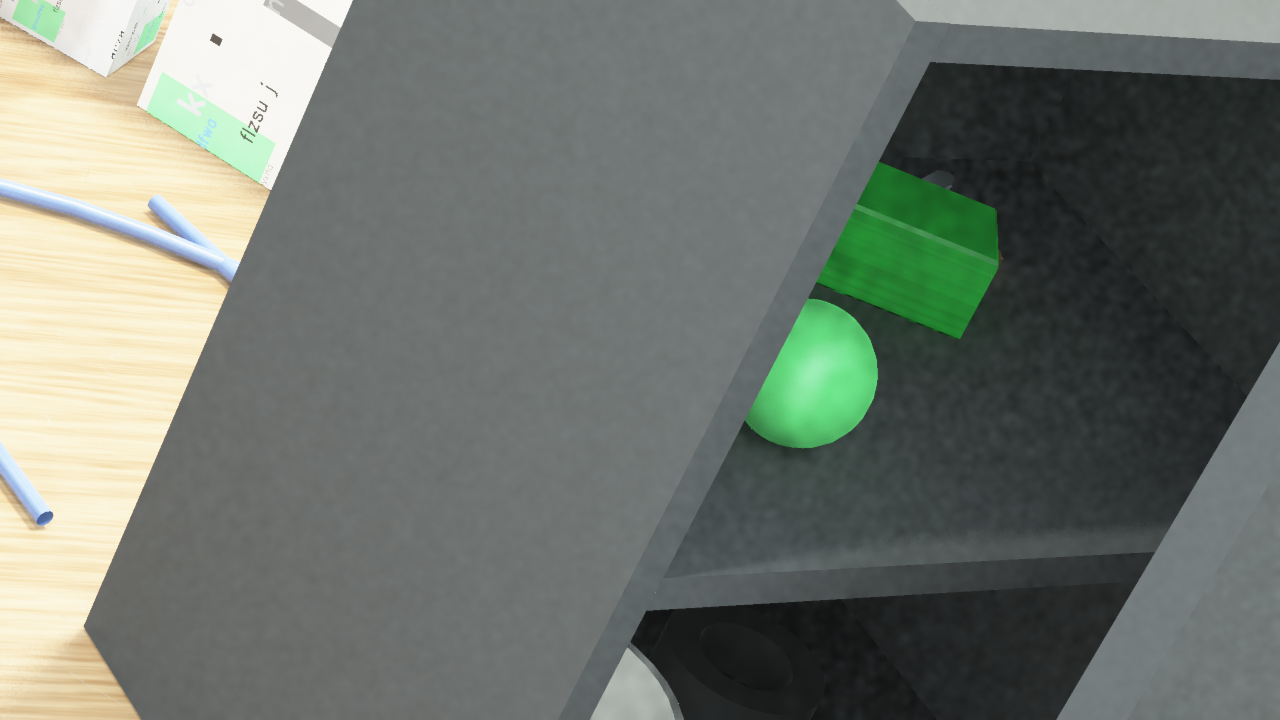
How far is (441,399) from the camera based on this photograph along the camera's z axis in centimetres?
108.3

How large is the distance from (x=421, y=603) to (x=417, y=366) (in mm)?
62

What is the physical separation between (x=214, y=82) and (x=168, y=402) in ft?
0.56

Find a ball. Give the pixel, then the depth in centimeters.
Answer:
[817,380], 108.1 centimeters

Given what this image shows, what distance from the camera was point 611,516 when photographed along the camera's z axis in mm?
1028

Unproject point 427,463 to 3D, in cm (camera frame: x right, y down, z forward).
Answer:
(-5.6, 2.7, 108.8)

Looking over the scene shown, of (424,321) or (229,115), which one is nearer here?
(424,321)

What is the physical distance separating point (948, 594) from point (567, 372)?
331 millimetres

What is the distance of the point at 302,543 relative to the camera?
3.718ft

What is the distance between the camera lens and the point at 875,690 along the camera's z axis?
1.35m

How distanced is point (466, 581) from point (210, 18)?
43.5 centimetres

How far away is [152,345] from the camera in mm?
1362

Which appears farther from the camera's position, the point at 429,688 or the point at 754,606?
the point at 754,606

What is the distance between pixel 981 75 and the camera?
1.27 meters

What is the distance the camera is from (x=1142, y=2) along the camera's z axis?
100.4 centimetres

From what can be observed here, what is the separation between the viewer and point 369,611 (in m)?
1.11

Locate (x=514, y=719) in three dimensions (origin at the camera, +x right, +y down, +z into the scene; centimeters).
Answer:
(-3.2, 9.2, 106.0)
